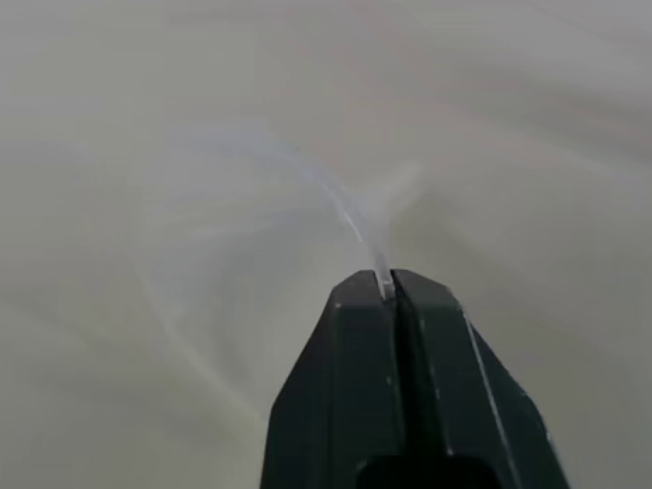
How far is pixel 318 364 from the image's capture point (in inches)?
2.62

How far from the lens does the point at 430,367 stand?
0.064 m

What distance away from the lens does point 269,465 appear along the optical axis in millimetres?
59

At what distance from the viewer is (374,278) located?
8.5cm

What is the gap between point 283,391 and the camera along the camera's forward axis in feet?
0.214

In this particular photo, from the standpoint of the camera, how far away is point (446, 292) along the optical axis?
0.079 metres

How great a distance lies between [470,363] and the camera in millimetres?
65
